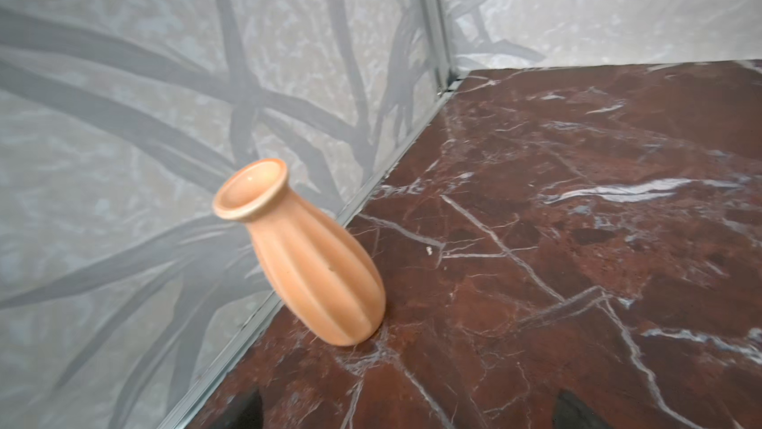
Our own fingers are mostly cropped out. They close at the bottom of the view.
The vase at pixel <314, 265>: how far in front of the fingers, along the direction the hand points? The vase at pixel <314, 265>: 3 in.
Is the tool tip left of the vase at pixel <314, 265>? No.
